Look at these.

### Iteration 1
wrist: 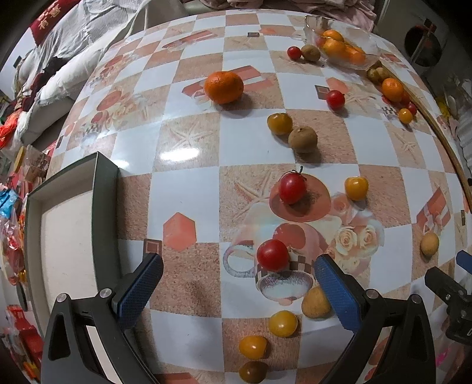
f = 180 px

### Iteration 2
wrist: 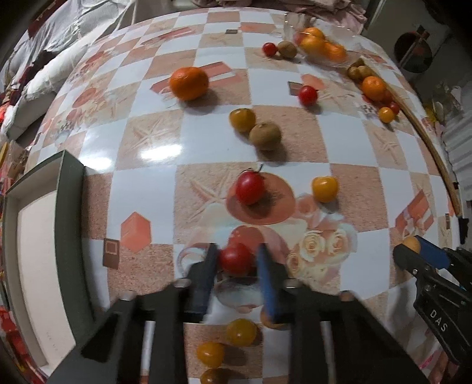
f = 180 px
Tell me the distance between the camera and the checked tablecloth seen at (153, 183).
It's about 13.8cm away.

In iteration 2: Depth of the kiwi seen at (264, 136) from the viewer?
Depth: 12.7cm.

